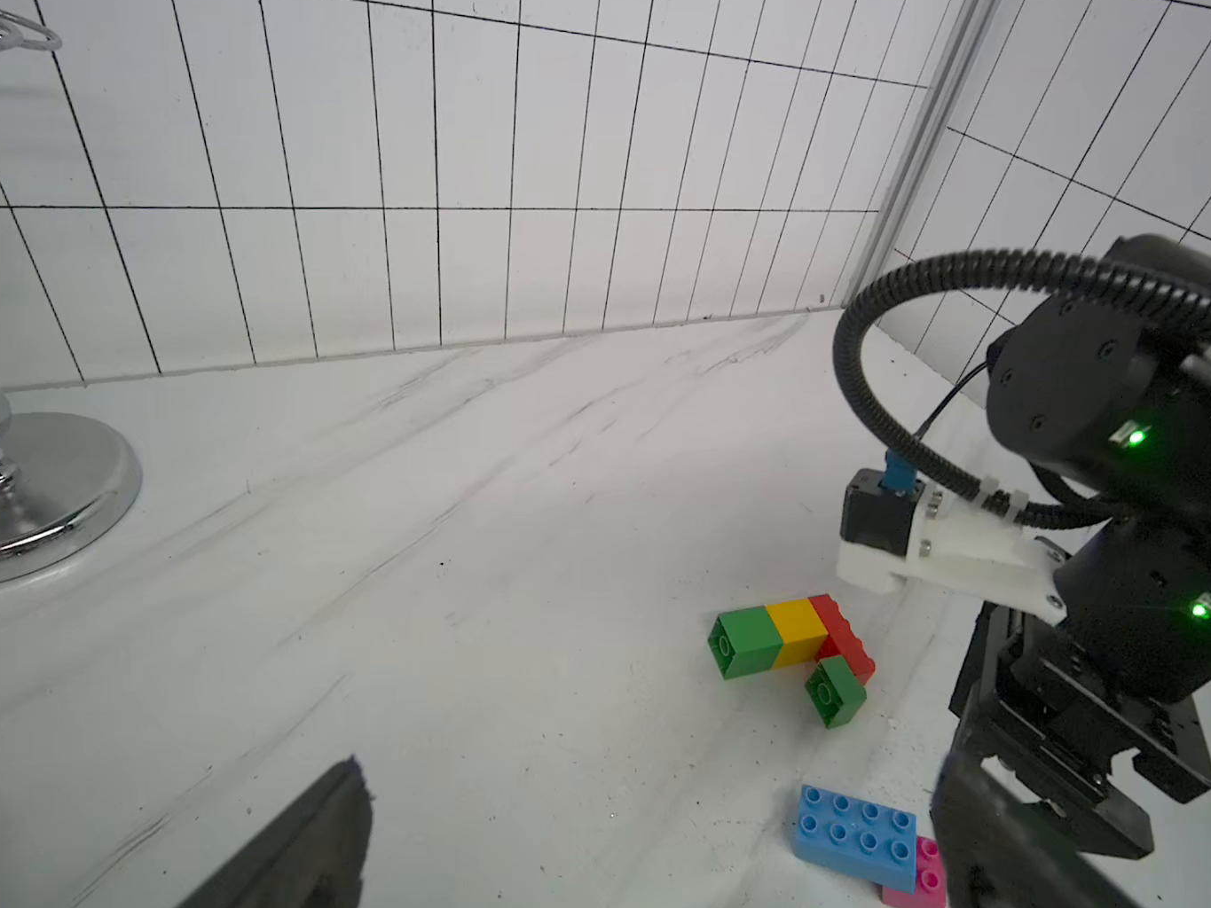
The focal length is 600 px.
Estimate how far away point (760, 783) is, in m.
0.372
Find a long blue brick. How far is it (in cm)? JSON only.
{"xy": [854, 837], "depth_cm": 8.5}
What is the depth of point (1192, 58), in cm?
57.9
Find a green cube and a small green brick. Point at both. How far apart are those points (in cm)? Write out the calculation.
Green cube: at (837, 693), depth ≈ 39.7 cm
Small green brick: at (742, 637), depth ≈ 40.9 cm
Difference across the image ≈ 6.8 cm
Depth difference = 40.9 - 39.7 = 1.2 cm
Distance = √(difference across the image² + depth difference²) = √(6.8² + 1.2²) = 6.9 cm
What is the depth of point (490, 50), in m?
0.521
